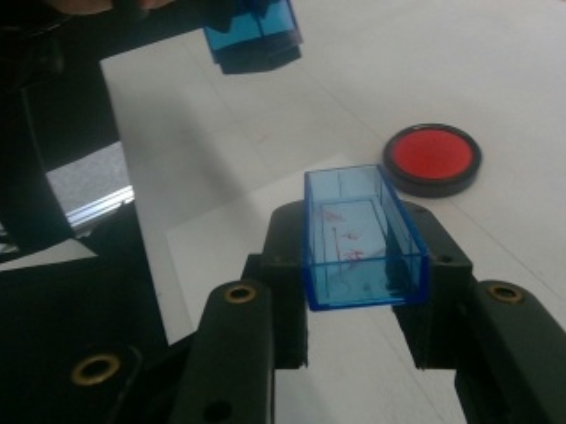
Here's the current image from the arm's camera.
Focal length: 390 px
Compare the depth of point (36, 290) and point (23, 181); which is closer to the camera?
Point (36, 290) is in front.
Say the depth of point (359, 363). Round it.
It's 19 centimetres away.
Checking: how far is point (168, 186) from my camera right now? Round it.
It's about 32 centimetres away.
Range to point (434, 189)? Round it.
Depth: 25 centimetres.
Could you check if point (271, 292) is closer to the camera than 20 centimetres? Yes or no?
yes
